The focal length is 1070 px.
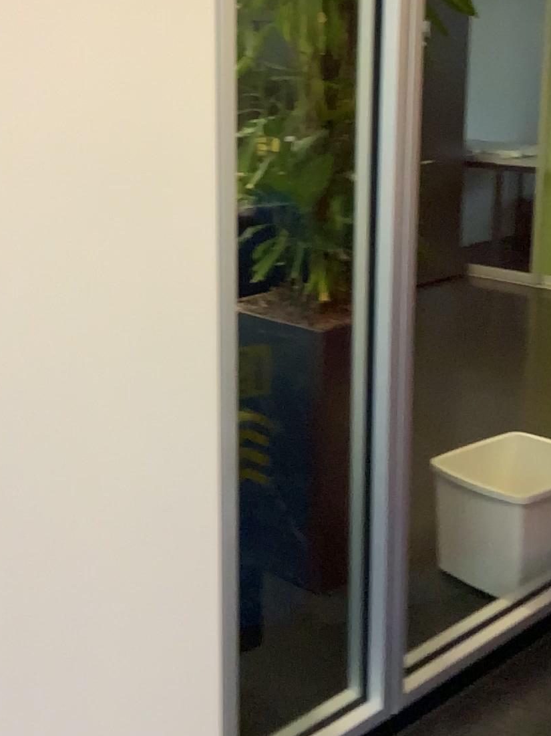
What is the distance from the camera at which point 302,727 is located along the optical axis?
222 cm

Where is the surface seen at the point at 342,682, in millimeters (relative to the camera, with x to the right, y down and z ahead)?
(149, 700, 2510)

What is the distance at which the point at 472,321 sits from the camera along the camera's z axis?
2.75m

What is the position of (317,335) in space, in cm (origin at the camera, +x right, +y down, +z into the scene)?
(11, -8, 274)

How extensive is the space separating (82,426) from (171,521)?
0.88ft

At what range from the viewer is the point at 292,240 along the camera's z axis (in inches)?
106

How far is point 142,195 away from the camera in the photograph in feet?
5.15

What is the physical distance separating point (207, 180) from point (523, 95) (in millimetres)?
1308

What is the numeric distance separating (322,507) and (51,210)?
150 cm

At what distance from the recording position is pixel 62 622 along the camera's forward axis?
165 cm

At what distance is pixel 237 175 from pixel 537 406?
3.46 ft

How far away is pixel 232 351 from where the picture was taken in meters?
2.11

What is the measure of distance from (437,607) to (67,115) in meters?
1.77

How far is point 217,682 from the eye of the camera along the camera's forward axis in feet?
6.31

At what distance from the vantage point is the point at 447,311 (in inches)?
106

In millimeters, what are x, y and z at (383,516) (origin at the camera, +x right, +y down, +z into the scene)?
(213, 294, 2198)

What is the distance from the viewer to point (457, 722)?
2.42 meters
